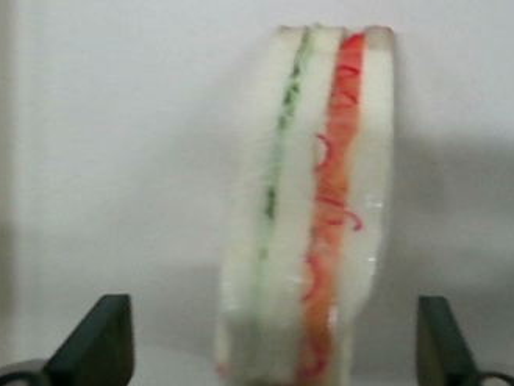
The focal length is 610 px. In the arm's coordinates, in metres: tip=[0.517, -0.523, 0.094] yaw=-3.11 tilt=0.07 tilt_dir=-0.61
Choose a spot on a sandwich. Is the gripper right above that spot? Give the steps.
Sandwich: pixel (311, 207)
Where the gripper would land: (280, 307)
Gap right in the picture ≈ 0.008 m
Gap up in the picture ≈ 0.023 m
Picture right, in the arm's axes = (cos(yaw), sin(yaw)) = (cos(-3.11), sin(-3.11)) = (-1.000, -0.032)
Picture up, in the arm's axes = (-sin(yaw), cos(yaw)) = (0.032, -1.000)
Move = gap right · picture right + gap up · picture up = 0.008 · (-1.000, -0.032) + 0.023 · (0.032, -1.000) = (-0.007, -0.023) m
Target = tip + move = (0.517, -0.523) + (-0.007, -0.023) = (0.510, -0.546) m
Distance to move = √((-0.007)² + (-0.023)²) = 0.024 m
Lined up (within 0.02 m)? 0.024 ≥ 0.02, so no
